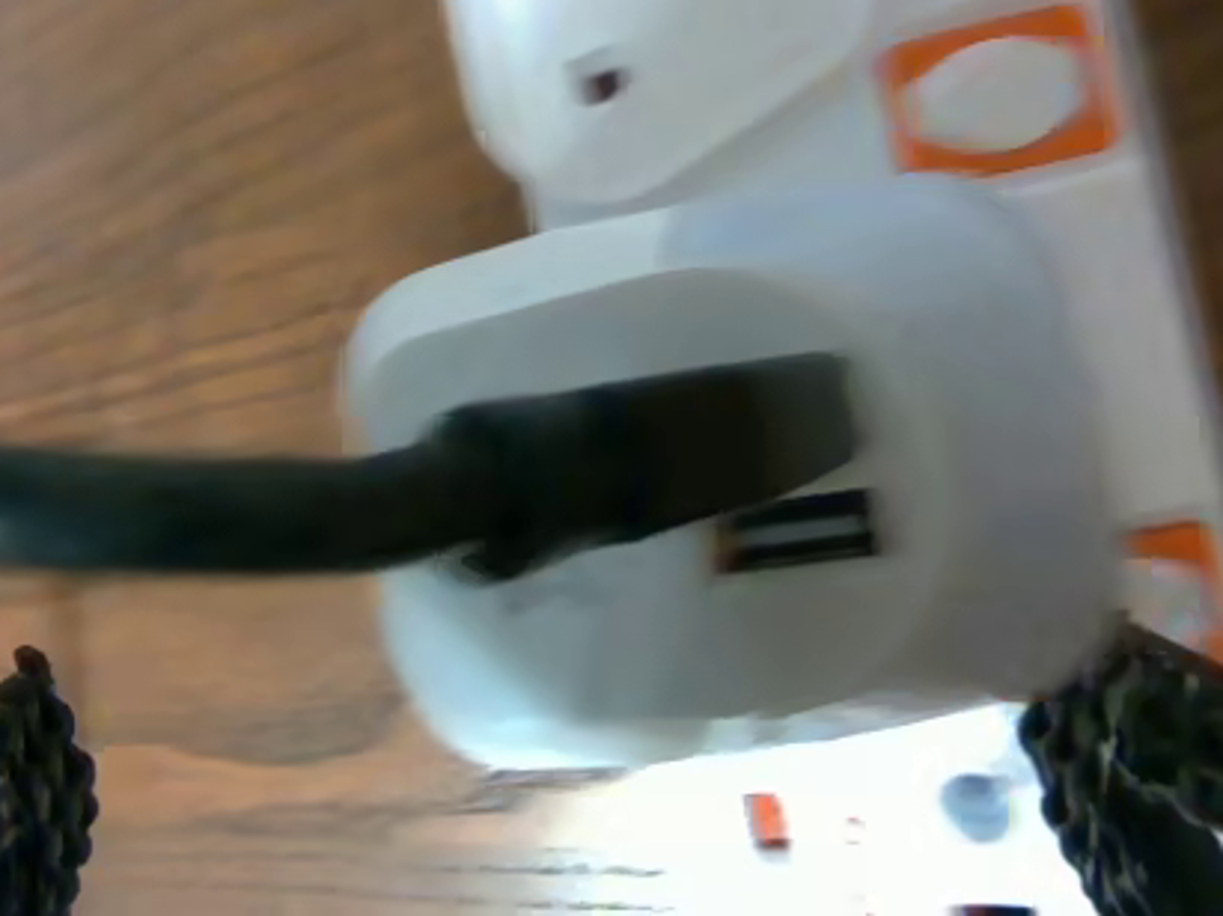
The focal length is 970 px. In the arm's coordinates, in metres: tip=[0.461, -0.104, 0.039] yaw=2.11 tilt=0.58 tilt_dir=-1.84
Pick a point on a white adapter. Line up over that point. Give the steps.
White adapter: pixel (623, 643)
Going straight down, the gripper lands at: (521, 730)
Offset right in the picture ~ 0.013 m
Offset up in the picture ~ 0.012 m
Picture right, in the arm's axes = (cos(yaw), sin(yaw)) = (cos(2.11), sin(2.11)) = (-0.513, 0.858)
Picture up, in the arm's axes = (-sin(yaw), cos(yaw)) = (-0.858, -0.513)
Move = offset right * picture right + offset up * picture up = 0.013 * (-0.513, 0.858) + 0.012 * (-0.858, -0.513) = (-0.017, 0.005) m
Goal = tip + move = (0.461, -0.104) + (-0.017, 0.005) = (0.444, -0.099) m
Length of the move = sqrt((-0.017)**2 + 0.005**2) = 0.018 m
Lined up before moving (within 0.02 m)? 0.018 < 0.02, so yes
